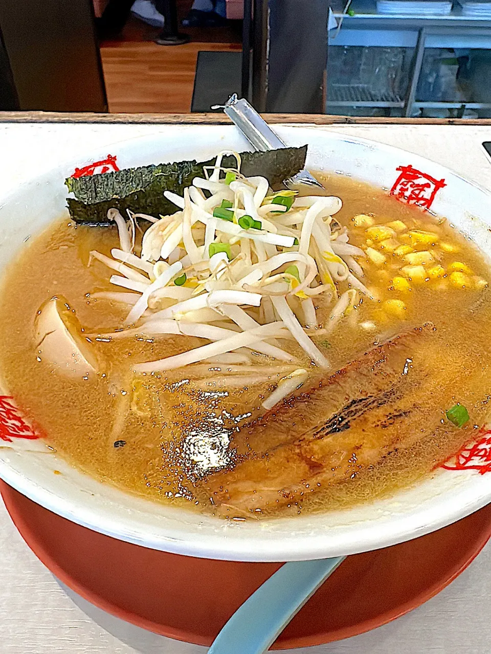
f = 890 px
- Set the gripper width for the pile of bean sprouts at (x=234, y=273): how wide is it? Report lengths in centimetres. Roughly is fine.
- Around 11 cm, I'd say.
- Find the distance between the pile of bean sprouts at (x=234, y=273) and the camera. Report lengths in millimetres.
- Approximately 353 mm.
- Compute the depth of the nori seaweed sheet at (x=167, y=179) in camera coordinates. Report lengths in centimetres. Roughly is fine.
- Approximately 39 cm.
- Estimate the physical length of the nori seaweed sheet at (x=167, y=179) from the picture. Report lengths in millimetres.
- Somewhere around 106 mm.
